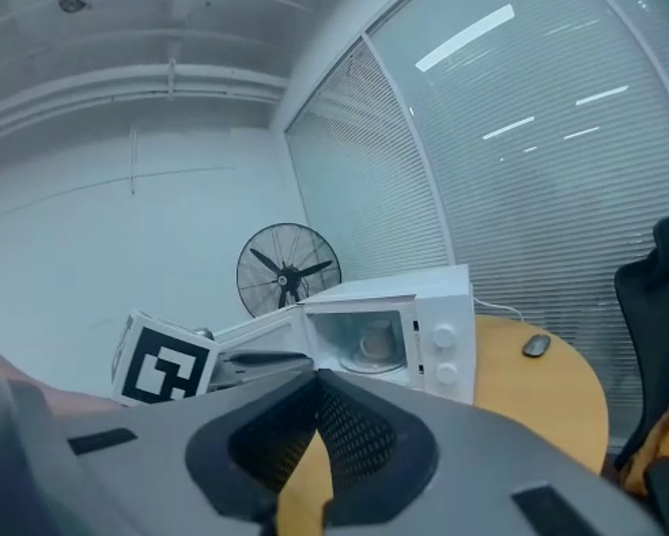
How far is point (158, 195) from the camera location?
1241 mm

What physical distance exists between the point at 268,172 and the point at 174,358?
2.003 m

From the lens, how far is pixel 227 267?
1.495 m

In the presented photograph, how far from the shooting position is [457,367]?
1.085 feet

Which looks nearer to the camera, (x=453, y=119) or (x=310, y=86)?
(x=453, y=119)

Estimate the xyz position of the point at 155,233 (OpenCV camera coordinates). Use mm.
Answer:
(-1330, -267, 1212)

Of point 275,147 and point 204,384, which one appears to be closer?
point 204,384

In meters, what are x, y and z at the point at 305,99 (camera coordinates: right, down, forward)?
(-0.207, -1.329, 1.354)

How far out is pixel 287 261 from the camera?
1.409 meters

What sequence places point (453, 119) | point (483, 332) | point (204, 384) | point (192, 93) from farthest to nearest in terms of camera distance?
1. point (192, 93)
2. point (453, 119)
3. point (483, 332)
4. point (204, 384)

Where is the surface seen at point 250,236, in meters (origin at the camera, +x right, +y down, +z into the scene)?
(-0.695, -0.270, 1.623)

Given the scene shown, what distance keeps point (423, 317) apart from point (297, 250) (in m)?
1.137

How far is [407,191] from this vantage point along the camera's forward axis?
39.27 inches

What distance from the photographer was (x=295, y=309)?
1.856 feet

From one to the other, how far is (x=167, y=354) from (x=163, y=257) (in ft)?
5.279

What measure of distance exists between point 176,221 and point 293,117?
129.7 centimetres

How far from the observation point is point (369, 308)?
0.460 metres

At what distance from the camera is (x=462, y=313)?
1.045ft

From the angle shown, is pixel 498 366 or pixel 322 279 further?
pixel 322 279

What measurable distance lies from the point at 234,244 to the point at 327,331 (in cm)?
124.7

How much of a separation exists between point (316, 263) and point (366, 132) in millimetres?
878

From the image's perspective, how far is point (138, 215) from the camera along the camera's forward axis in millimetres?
1141

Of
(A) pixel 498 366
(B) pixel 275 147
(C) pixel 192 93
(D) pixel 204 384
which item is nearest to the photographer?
(D) pixel 204 384
